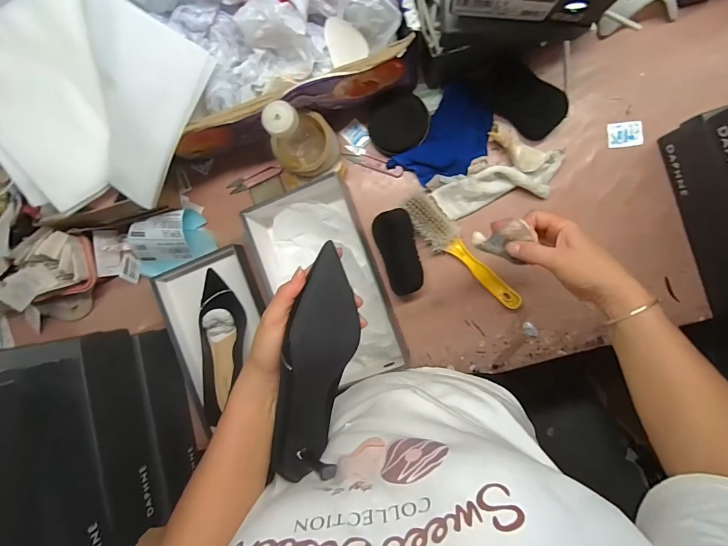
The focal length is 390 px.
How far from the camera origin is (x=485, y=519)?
228mm

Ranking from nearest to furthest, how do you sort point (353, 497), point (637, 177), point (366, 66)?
point (353, 497), point (366, 66), point (637, 177)

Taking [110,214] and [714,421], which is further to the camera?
[110,214]

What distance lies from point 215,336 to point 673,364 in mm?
601

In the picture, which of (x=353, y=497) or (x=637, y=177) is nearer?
(x=353, y=497)

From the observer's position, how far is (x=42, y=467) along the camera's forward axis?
410mm

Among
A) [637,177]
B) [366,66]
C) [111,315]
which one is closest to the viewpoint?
[366,66]

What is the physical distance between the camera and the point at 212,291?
25.35 inches

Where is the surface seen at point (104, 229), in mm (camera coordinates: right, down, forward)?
(-449, -76, 658)

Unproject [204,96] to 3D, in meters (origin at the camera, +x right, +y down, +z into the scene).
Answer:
(-0.217, -0.241, 0.519)

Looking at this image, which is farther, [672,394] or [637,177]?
[637,177]

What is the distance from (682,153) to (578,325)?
10.48 inches

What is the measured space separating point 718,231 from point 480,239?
0.321 metres

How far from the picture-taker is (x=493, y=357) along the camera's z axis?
23.62 inches

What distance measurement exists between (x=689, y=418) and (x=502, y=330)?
10.75 inches

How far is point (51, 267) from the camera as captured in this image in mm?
633

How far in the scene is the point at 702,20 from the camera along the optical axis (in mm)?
547

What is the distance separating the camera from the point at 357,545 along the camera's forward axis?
0.232 m

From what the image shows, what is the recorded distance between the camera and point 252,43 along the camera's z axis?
1.612 ft

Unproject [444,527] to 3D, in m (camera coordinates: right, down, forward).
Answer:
(0.047, 0.151, 0.229)

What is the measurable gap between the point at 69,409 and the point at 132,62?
425 mm

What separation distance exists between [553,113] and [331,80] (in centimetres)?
31.8

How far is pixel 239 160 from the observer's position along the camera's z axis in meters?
0.653
